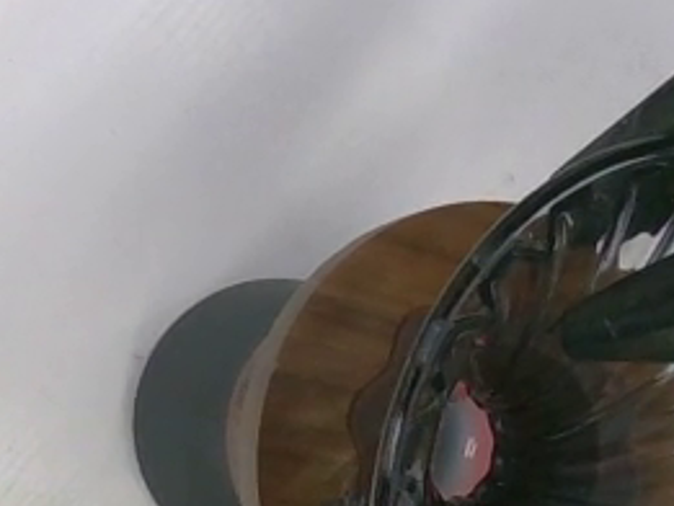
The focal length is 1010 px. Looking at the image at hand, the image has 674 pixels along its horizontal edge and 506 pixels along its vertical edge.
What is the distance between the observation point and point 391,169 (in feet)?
1.141

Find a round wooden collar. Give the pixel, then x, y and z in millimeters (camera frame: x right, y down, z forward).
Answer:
(316, 380), at (-4, 23, 184)

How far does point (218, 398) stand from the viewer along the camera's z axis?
0.316m

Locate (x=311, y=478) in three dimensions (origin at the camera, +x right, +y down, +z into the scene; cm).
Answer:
(-0.5, 4.1, 18.0)

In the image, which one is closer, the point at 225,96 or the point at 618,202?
the point at 618,202

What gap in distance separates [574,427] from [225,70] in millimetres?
181

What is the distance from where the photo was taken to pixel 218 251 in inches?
12.74

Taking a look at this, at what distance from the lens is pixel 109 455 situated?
305 millimetres

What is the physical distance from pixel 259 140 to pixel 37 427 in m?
0.111

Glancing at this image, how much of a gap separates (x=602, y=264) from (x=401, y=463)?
0.052 metres

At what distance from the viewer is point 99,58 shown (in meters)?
0.317

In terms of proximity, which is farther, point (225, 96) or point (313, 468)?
point (225, 96)

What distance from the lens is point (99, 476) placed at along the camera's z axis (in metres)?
0.303

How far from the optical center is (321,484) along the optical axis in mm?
180

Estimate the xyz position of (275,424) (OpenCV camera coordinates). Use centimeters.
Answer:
(-1.1, 3.1, 18.0)

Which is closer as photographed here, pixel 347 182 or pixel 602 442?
pixel 602 442

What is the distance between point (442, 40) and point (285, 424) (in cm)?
21.1

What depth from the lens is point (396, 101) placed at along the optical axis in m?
0.351
